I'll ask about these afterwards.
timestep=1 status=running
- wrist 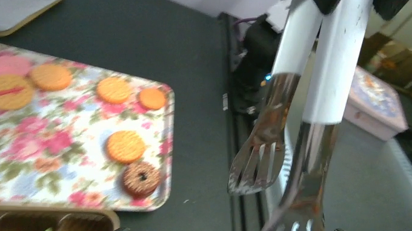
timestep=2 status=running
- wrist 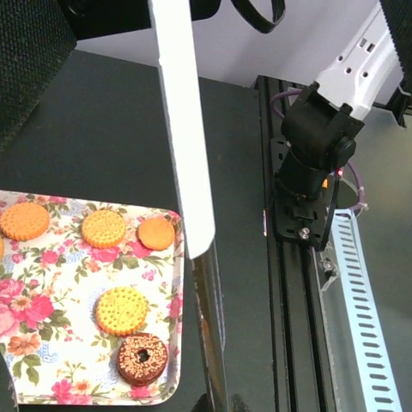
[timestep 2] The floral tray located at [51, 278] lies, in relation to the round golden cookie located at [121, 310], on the left side of it in the image.
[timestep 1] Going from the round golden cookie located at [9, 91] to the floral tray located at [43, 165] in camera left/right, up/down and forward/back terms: 6 centimeters right, 8 centimeters down and 3 centimeters back.
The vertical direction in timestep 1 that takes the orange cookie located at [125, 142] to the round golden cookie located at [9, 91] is up.
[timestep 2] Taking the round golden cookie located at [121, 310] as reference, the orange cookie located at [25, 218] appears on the left side in the photo.
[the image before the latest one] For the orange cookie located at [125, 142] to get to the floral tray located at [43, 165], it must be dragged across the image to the left.
